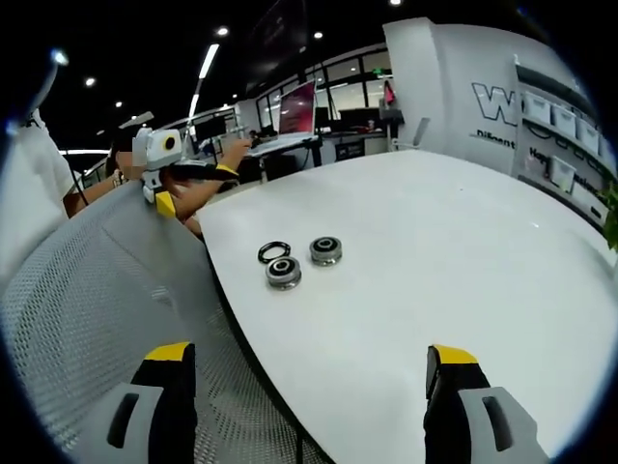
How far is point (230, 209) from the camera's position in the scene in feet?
1.517

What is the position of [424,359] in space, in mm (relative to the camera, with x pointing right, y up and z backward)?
(96, -96, -136)

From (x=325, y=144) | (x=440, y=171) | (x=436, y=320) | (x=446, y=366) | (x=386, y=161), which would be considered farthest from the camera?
(x=325, y=144)

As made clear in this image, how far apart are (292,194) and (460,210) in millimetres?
377

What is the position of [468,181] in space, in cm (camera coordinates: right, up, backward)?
(47.8, 19.7, -46.4)

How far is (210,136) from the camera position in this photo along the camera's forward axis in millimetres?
2674

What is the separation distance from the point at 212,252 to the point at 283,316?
0.609ft

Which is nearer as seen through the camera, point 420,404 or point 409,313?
point 420,404

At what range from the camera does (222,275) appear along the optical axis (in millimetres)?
262

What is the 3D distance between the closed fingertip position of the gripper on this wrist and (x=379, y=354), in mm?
67

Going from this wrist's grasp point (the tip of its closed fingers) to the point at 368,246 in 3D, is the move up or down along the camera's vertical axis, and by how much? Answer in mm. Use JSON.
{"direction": "up", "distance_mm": 62}

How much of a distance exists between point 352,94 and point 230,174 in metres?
3.663

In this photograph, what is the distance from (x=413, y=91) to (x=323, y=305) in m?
2.494

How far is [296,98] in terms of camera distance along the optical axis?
0.689 m

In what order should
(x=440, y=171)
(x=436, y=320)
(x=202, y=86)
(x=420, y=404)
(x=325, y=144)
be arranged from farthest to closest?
(x=202, y=86) → (x=325, y=144) → (x=440, y=171) → (x=436, y=320) → (x=420, y=404)

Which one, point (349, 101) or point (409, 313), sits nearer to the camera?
point (409, 313)

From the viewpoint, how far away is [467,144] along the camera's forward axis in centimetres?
131.8

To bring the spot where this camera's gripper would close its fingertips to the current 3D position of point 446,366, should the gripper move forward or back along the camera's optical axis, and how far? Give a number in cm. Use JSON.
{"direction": "back", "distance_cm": 5.9}

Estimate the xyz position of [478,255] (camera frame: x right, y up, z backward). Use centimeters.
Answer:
(23.7, -1.4, -22.0)

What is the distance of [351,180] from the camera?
0.517 metres

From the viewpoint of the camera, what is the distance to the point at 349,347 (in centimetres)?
16.1

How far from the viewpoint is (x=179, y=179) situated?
307 millimetres

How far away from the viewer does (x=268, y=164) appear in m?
2.190

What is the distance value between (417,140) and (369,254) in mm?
2252

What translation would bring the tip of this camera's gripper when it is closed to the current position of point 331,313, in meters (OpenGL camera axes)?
(0.016, -0.005, -0.068)

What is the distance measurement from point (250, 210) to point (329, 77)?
160.50 inches

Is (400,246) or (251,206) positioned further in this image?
(251,206)
